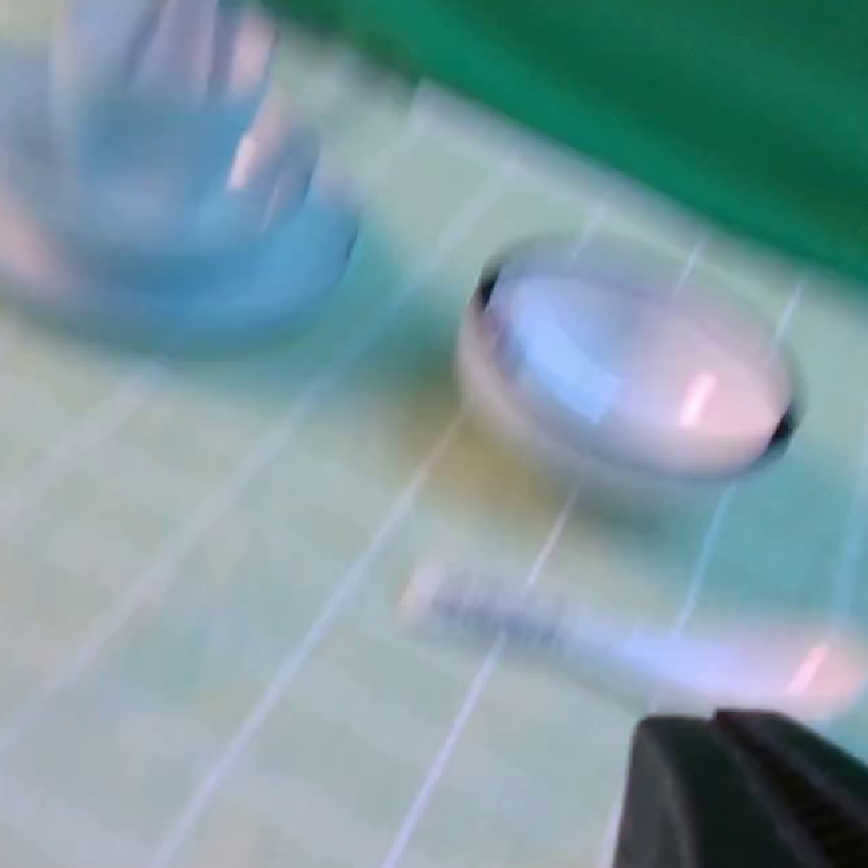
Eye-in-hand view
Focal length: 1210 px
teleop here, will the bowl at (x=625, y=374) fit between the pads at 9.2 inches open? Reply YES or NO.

YES

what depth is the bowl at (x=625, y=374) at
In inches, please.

About 15.6 inches

